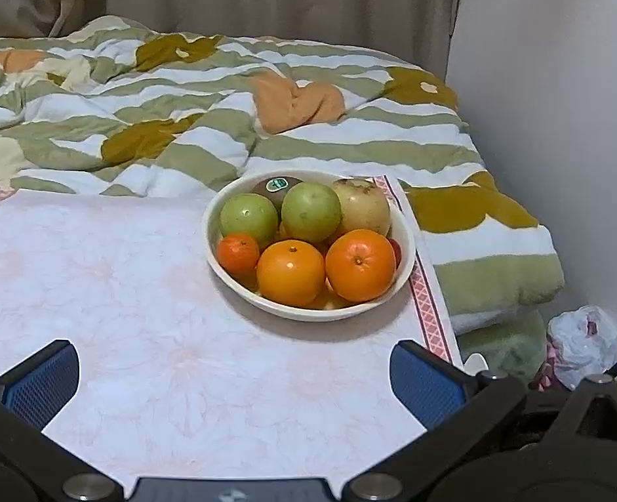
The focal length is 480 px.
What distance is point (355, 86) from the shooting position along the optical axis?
1.124 metres

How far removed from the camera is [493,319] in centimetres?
67.2

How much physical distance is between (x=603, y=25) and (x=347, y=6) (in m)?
0.919

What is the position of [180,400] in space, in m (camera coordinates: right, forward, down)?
(-0.094, 0.353, 0.115)

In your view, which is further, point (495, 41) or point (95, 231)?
point (495, 41)

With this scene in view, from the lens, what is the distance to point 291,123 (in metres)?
1.008

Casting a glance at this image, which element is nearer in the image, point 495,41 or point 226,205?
point 226,205

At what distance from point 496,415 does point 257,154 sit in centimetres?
90.0

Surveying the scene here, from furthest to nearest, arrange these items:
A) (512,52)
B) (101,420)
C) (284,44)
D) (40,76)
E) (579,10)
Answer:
(284,44), (512,52), (40,76), (579,10), (101,420)

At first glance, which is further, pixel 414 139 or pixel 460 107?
pixel 460 107

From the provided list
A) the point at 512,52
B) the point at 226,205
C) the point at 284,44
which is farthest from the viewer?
the point at 284,44

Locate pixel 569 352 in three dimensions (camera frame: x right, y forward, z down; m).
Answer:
(0.472, 0.775, 0.180)

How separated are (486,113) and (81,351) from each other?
1.188 meters

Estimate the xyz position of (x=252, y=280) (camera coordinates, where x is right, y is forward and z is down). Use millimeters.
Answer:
(-49, 428, 26)

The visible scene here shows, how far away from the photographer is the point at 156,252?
460 mm

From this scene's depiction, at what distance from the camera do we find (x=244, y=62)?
1.171 m

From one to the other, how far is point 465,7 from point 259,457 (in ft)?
4.488

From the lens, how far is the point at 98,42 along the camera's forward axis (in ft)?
3.897

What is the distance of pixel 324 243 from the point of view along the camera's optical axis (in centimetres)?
43.7

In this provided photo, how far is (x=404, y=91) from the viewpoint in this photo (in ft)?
3.821

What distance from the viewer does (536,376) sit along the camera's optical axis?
31.81 inches

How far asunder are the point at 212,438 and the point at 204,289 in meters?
0.145

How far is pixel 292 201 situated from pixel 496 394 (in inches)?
13.49
